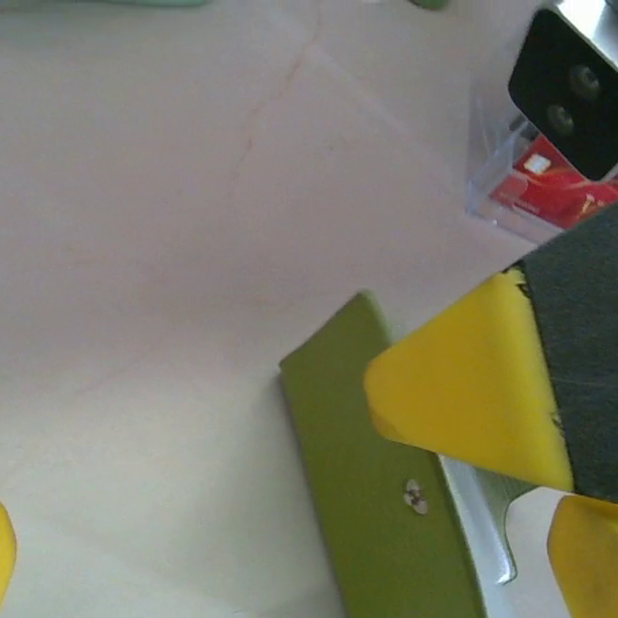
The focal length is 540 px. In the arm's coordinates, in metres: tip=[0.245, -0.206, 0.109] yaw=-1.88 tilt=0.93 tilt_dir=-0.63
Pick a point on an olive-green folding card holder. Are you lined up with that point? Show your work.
Olive-green folding card holder: at (379, 519)
Where the gripper would land, going straight down: (165, 542)
Offset right in the picture ≈ 0.052 m
Offset up in the picture ≈ 0.005 m
Picture right, in the arm's axes = (cos(yaw), sin(yaw)) = (cos(-1.88), sin(-1.88)) = (-0.304, -0.953)
Picture up, in the arm's axes = (-sin(yaw), cos(yaw)) = (0.953, -0.304)
Move = offset right * picture right + offset up * picture up = 0.052 * (-0.304, -0.953) + 0.005 * (0.953, -0.304) = (-0.011, -0.051) m
Goal = tip + move = (0.245, -0.206) + (-0.011, -0.051) = (0.234, -0.257) m
Length of the move = sqrt((-0.011)^2 + (-0.051)^2) = 0.052 m
Lined up (within 0.02 m)? 0.052 >= 0.02, so no
